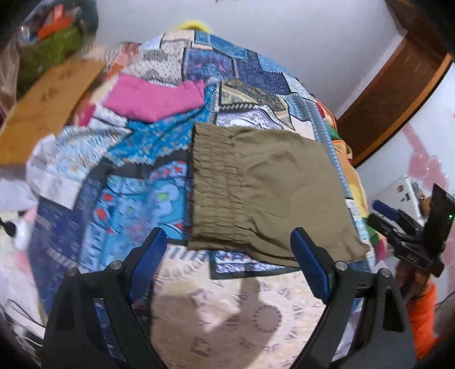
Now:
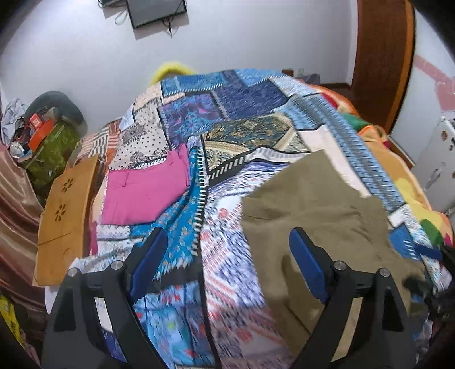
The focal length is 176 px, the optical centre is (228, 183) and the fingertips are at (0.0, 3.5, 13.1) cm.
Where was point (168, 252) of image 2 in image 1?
[170, 141]
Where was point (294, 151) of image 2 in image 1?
[285, 123]
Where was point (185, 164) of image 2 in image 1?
[200, 93]
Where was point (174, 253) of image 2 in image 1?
[180, 140]
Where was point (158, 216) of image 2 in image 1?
[162, 118]
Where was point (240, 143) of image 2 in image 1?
[252, 97]
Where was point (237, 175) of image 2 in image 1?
[248, 112]
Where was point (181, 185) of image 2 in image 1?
[195, 103]
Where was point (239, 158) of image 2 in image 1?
[248, 104]
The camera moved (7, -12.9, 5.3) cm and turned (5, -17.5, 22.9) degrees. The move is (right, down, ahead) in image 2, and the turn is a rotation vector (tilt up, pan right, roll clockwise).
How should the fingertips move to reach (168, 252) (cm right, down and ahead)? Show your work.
Match in image 1: (170, 141)
Lens distortion: too large to triangulate
Depth ≈ 25.1 cm
Right of the camera ≈ -9.4 cm
Down from the camera ≈ 11.0 cm
From the fingertips = (right, down, depth) - fingertips = (-9.4, 11.0, 25.1) - (0.0, 3.5, 13.1) = (-9.4, 7.5, 12.0) cm
Is that point where the fingertips would close? no
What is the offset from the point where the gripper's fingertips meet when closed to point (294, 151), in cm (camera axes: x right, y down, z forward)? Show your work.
Match in image 1: (285, 123)
Lens distortion: too large to triangulate
Depth ≈ 33.5 cm
Right of the camera ≈ 13.5 cm
Down from the camera ≈ -6.5 cm
From the fingertips = (right, down, depth) - fingertips = (13.5, -6.5, 33.5) - (0.0, 3.5, 13.1) = (13.5, -10.0, 20.4) cm
Is that point where the fingertips would close? no
